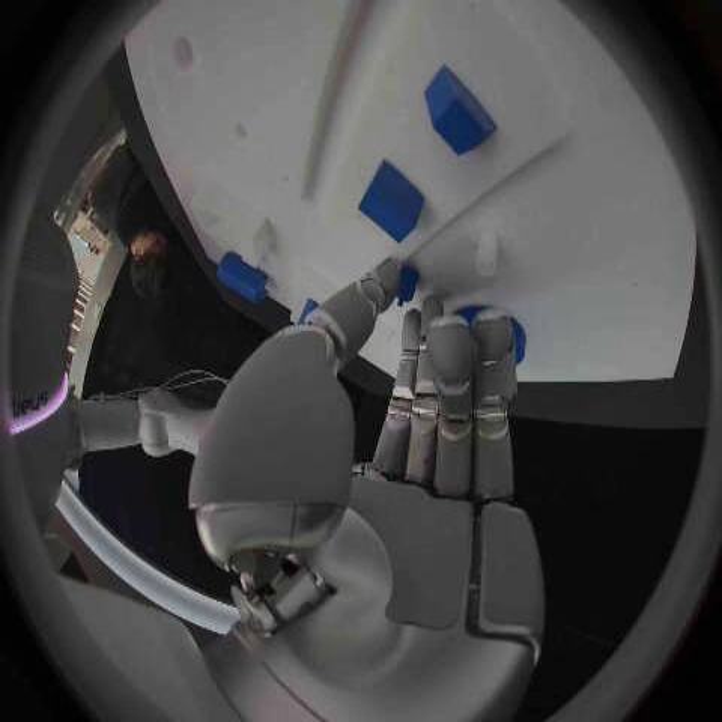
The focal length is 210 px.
Looking at this photo, what's the depth of pixel (327,155)? Roughly is fine. Say it as you would aloud. Answer: seventy-eight millimetres
In terms of distance from the camera, does pixel (452,212) exceed pixel (217,257)? Answer: no
Can you tell how far pixel (530,232) is from the camera? Roughly is fine. Say it as you would aloud. Answer: sixty-four millimetres
Along the viewing direction, how far away is pixel (289,167)? Roughly is fine. Say it as you would aloud. Answer: eighty-two millimetres
